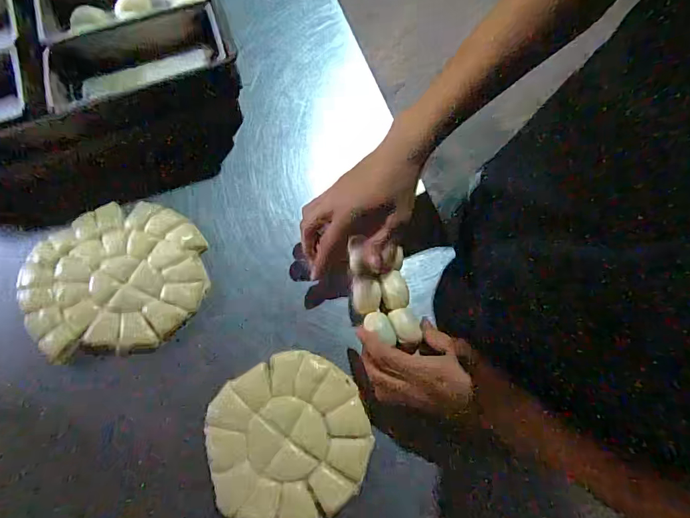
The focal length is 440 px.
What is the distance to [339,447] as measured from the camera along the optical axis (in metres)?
0.466

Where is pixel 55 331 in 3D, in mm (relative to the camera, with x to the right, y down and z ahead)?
(-327, 81, 476)

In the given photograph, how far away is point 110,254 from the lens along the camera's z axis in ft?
1.639

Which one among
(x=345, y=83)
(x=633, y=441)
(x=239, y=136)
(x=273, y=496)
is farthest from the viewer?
(x=345, y=83)

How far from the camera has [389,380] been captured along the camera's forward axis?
0.446m

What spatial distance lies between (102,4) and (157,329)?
1.427ft

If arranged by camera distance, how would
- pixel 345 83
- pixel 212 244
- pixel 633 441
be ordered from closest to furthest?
1. pixel 633 441
2. pixel 212 244
3. pixel 345 83

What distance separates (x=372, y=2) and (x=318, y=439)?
58.6 cm

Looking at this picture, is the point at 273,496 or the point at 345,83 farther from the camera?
the point at 345,83

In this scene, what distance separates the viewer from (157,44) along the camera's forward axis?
524 millimetres

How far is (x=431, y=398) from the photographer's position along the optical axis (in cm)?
45.1

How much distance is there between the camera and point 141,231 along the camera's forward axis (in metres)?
0.517

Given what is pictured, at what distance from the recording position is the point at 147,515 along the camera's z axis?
1.436 feet

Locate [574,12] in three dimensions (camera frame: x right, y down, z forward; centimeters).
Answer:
(18.8, -20.5, 37.7)

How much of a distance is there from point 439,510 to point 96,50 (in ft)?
2.111

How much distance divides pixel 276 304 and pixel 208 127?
0.252 meters

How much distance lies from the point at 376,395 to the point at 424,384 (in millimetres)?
52

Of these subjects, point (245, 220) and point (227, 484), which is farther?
point (245, 220)

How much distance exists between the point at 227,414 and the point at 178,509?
0.102m

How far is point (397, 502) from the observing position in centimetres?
45.9

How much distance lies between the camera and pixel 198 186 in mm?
552

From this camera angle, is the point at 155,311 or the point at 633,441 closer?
the point at 633,441

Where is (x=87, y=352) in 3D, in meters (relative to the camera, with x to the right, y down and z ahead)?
(-0.286, 0.104, 0.471)
